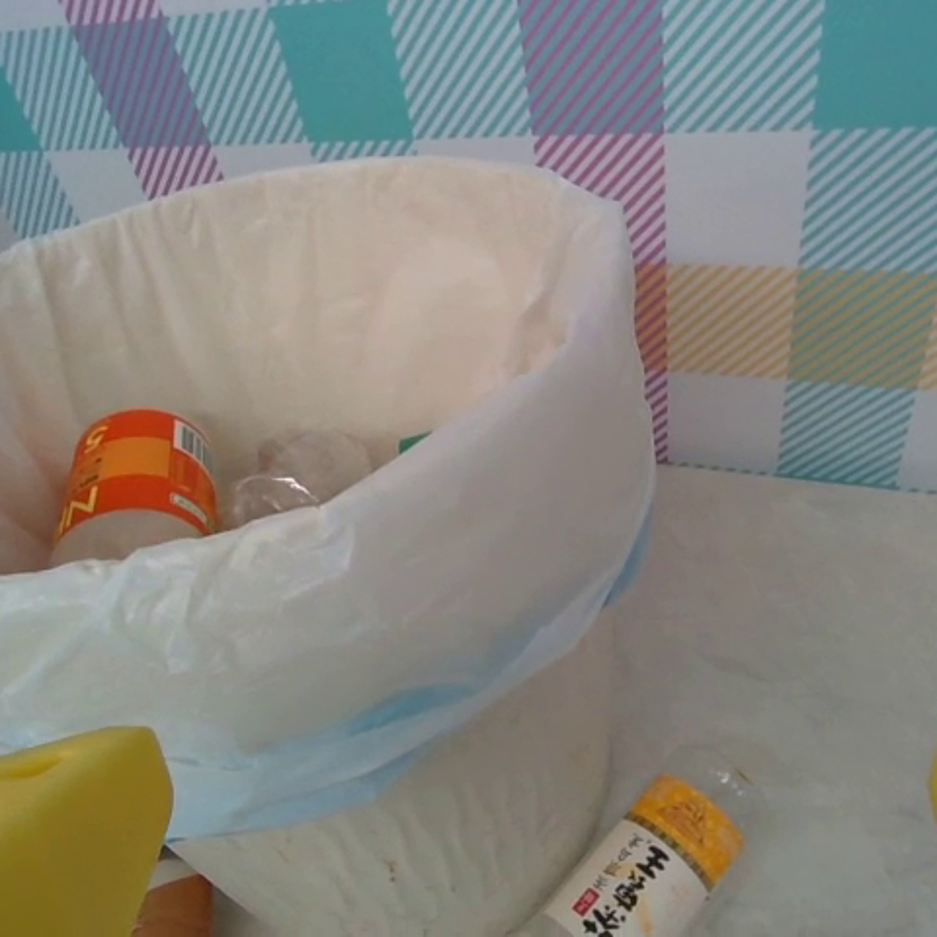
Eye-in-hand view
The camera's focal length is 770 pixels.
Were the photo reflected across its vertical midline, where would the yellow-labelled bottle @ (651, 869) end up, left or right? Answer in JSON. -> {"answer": "left"}
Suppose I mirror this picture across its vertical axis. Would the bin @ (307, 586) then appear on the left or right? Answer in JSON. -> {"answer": "right"}
